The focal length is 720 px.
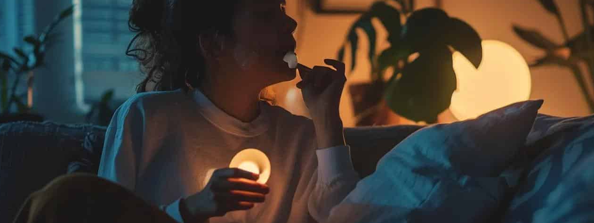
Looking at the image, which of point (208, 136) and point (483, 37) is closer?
point (208, 136)

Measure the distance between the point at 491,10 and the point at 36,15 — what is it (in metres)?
1.98

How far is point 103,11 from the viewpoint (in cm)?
304

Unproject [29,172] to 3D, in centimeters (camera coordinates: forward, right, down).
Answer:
(138, -52, 12)

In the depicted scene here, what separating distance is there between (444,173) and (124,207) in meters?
0.45

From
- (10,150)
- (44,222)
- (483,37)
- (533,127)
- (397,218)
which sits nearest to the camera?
(44,222)

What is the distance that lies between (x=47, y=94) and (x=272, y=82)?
1859 millimetres

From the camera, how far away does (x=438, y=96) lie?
217cm

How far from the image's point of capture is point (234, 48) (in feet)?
4.25

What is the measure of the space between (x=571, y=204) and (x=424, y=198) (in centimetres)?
22

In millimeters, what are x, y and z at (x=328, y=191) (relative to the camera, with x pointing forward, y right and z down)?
(1248, 54, 138)

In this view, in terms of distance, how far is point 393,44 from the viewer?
7.46 feet

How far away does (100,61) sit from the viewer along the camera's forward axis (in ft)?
10.0

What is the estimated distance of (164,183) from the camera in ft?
3.99

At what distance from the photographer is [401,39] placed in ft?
7.28

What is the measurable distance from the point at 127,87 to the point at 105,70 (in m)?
0.12

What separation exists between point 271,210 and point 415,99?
3.29ft

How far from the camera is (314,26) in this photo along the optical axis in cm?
318

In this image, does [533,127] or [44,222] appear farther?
[533,127]

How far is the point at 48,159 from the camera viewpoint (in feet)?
4.58

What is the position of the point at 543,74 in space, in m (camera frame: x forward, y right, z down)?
(3.33, 1.13, -0.17)

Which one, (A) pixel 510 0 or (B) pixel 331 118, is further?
(A) pixel 510 0

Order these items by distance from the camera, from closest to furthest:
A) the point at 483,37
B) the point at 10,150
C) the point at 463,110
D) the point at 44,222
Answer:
the point at 44,222
the point at 10,150
the point at 463,110
the point at 483,37
